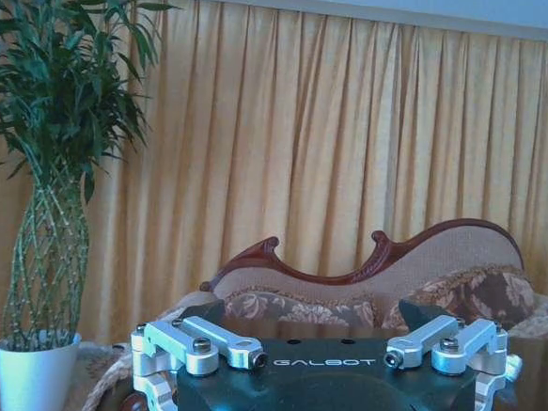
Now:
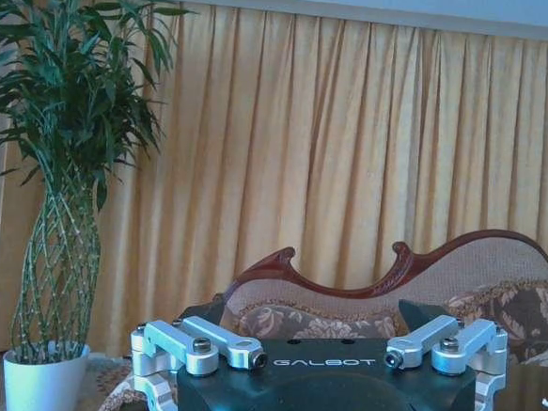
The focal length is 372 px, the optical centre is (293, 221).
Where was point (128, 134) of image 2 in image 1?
[114, 127]
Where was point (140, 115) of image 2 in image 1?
[126, 109]
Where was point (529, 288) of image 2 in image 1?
[497, 272]
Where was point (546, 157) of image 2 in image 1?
[518, 150]
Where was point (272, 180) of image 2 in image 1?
[256, 172]
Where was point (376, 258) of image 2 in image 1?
[357, 246]
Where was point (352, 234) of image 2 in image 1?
[335, 224]
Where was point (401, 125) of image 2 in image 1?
[381, 119]
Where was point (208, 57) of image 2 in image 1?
[192, 51]
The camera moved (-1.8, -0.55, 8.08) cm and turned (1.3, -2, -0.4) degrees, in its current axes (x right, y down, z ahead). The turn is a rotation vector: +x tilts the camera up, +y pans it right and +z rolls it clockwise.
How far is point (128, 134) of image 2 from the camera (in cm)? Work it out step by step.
Same point in image 1: (114, 127)
Lens distortion: small
With the camera's turn undone = (114, 127) rotated by (-1.3, 2, 0.4) degrees = (131, 136)
Disparity in x = 131 − 128 = 3 px, too small to triangulate
Depth ≈ 201.0 cm
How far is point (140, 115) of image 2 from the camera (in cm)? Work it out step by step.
Same point in image 1: (126, 109)
Lens distortion: small
With the camera's turn undone = (126, 109) rotated by (-1.3, 2, 0.4) degrees = (143, 119)
Disparity in y = 119 − 115 = 4 px, too small to triangulate
Depth ≈ 174.4 cm
